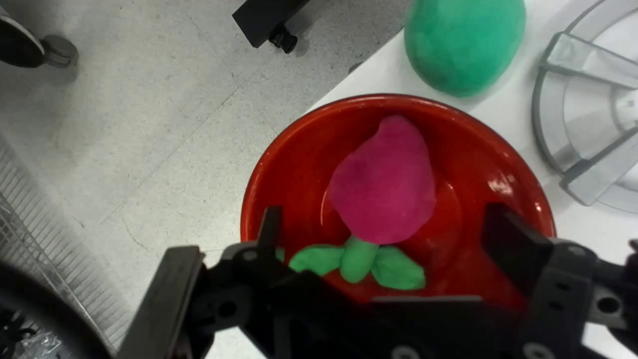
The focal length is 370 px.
Is it the tulip at (383, 184) or the leaf at (317, 259) that's farther from the camera? -> The leaf.
Is it pixel (503, 66) or pixel (513, 101) that's farther from the camera? -> Pixel (513, 101).
Is it pixel (556, 193) or pixel (275, 254) that's farther from the camera? -> Pixel (556, 193).
Would you say the red bowl at (281, 170) lies more than 30 cm from where the camera is? -> No.
depth of pixel (324, 165)
A rough figure will do. -> 24 cm.
If I'm looking through this camera, how far away is pixel (494, 125)? A rough figure will do. -> 24 cm.
Tell me the distance from the camera to pixel (464, 232). A rough figure will do. -> 23 cm.
From the red bowl at (281, 170), how far is the tulip at (383, 184)? A rough figure will do. -> 6 cm.
